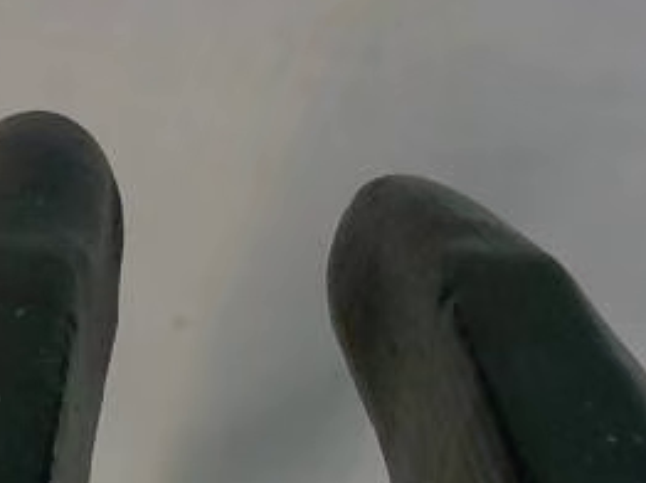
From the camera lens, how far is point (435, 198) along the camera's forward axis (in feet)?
0.322

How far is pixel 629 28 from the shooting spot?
35.8cm

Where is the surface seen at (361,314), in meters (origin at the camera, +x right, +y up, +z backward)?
(0.003, -0.007, -0.100)

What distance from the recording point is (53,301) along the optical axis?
0.067 m

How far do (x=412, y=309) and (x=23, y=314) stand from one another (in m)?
0.033

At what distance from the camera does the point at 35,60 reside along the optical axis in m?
0.410

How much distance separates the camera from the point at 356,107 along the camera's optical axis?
400 millimetres

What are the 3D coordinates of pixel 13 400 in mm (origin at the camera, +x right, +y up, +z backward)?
(-19, -10, -60)

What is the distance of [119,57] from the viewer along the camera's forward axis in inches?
15.79

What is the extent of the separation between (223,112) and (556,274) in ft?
1.128

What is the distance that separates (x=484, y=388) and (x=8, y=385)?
0.031 m

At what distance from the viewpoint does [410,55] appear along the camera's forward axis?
0.378m

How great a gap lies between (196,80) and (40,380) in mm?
352

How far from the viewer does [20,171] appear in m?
0.088

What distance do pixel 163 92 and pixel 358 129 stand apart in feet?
0.268

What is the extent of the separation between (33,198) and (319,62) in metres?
0.310

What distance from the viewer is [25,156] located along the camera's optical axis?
0.090 meters

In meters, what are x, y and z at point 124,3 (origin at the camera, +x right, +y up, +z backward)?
(-0.077, 0.093, -0.380)
